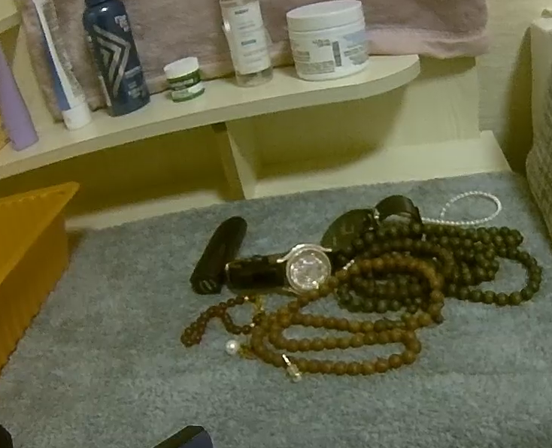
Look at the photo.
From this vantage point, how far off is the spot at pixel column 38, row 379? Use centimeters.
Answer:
37.3 cm
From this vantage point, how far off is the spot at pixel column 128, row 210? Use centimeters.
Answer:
57.3 cm
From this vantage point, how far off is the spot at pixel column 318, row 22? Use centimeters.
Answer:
43.0 cm
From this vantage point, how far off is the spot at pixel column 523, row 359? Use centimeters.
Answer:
28.2 cm
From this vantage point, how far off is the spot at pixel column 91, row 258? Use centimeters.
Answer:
49.3 cm
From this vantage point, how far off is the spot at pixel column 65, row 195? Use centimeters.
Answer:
46.9 cm
